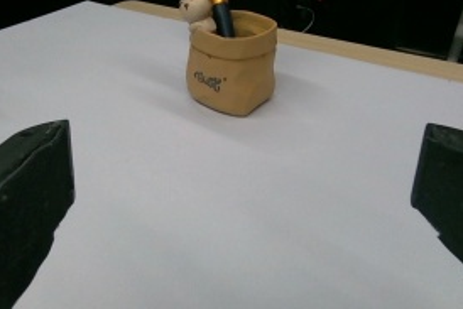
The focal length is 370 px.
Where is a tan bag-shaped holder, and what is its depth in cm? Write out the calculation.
Pixel: (228, 66)
Edge pixels: (188, 61), (273, 64)
Size in the image = sqrt((273 - 188)^2 + (64 - 61)^2) = 85 px
Physical size: about 7.6 cm
Distance = focal length * physical size / size in the image = 370 * 7.6 / 85 = 33.1 cm
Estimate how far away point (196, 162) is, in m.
0.28
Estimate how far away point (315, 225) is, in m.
0.23
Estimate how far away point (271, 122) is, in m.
0.32
